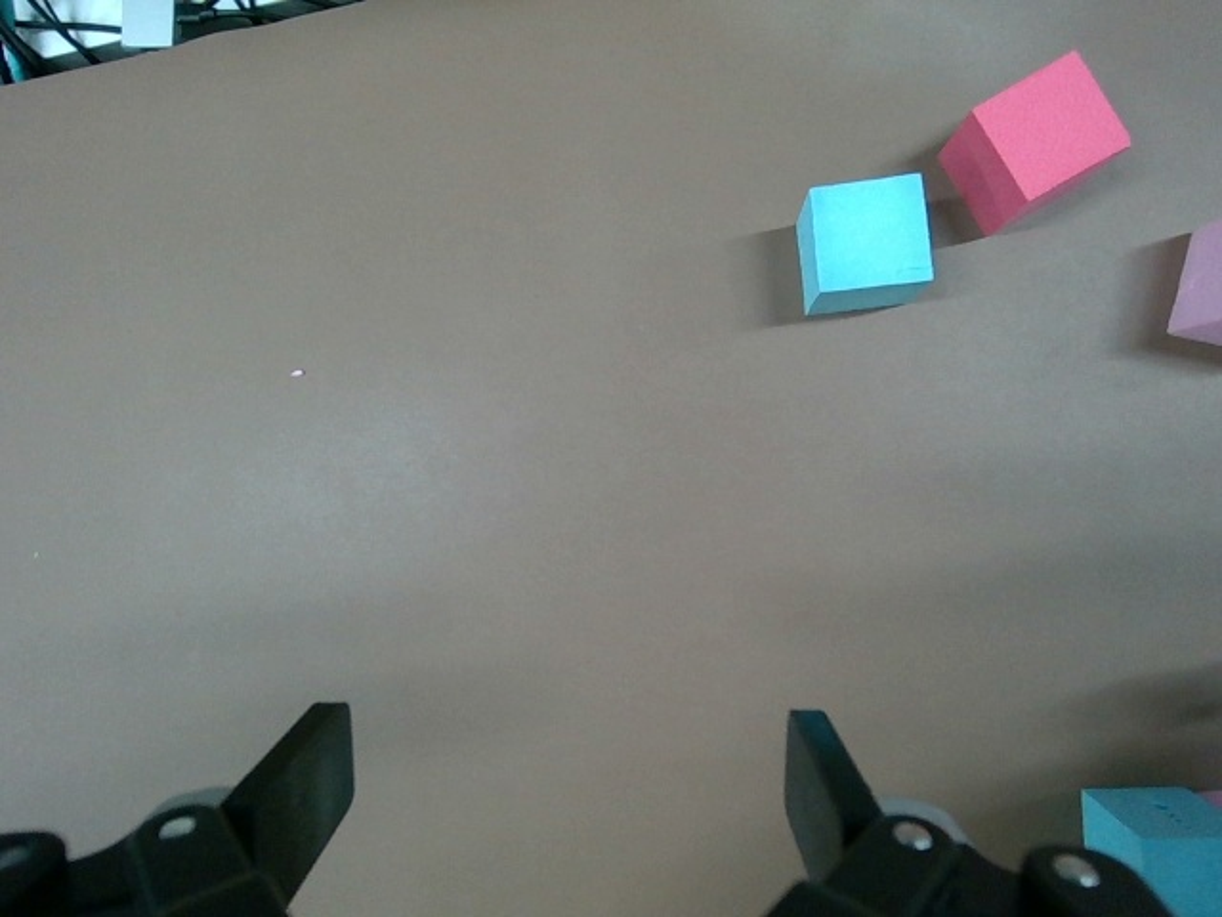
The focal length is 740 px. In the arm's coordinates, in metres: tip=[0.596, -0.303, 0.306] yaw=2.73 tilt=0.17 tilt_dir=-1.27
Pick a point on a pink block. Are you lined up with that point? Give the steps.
Pink block: at (1045, 132)
Spot straight below the gripper: (655, 581)
Offset right in the image ~ 0.217 m
Offset up in the image ~ 0.246 m
Image right, in the arm's axes = (cos(yaw), sin(yaw)) = (cos(2.73), sin(2.73)) = (-0.916, 0.400)
Image up, in the arm's axes = (-sin(yaw), cos(yaw)) = (-0.400, -0.916)
Move = offset right * image right + offset up * image up = 0.217 * (-0.916, 0.400) + 0.246 * (-0.400, -0.916) = (-0.297, -0.139) m
Target = tip + move = (0.596, -0.303) + (-0.297, -0.139) = (0.299, -0.442) m
Distance to move = sqrt((-0.297)**2 + (-0.139)**2) = 0.328 m
Lined up (within 0.02 m)? 0.328 >= 0.02, so no
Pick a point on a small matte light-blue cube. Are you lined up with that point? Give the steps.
Small matte light-blue cube: at (863, 230)
Spot straight below the gripper: (655, 581)
Offset right in the image ~ 0.121 m
Offset up in the image ~ 0.198 m
Image right, in the arm's axes = (cos(yaw), sin(yaw)) = (cos(2.73), sin(2.73)) = (-0.916, 0.400)
Image up, in the arm's axes = (-sin(yaw), cos(yaw)) = (-0.400, -0.916)
Move = offset right * image right + offset up * image up = 0.121 * (-0.916, 0.400) + 0.198 * (-0.400, -0.916) = (-0.190, -0.133) m
Target = tip + move = (0.596, -0.303) + (-0.190, -0.133) = (0.406, -0.436) m
Distance to move = sqrt((-0.190)**2 + (-0.133)**2) = 0.232 m
Lined up (within 0.02 m)? 0.232 >= 0.02, so no
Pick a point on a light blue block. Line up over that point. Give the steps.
Light blue block: at (1159, 830)
Spot straight below the gripper: (655, 581)
Offset right in the image ~ 0.271 m
Offset up in the image ~ -0.127 m
Image right, in the arm's axes = (cos(yaw), sin(yaw)) = (cos(2.73), sin(2.73)) = (-0.916, 0.400)
Image up, in the arm's axes = (-sin(yaw), cos(yaw)) = (-0.400, -0.916)
Move = offset right * image right + offset up * image up = 0.271 * (-0.916, 0.400) + (-0.127) * (-0.400, -0.916) = (-0.197, 0.225) m
Target = tip + move = (0.596, -0.303) + (-0.197, 0.225) = (0.399, -0.078) m
Distance to move = sqrt((-0.197)**2 + 0.225**2) = 0.299 m
Lined up already (within 0.02 m)? 0.299 >= 0.02, so no
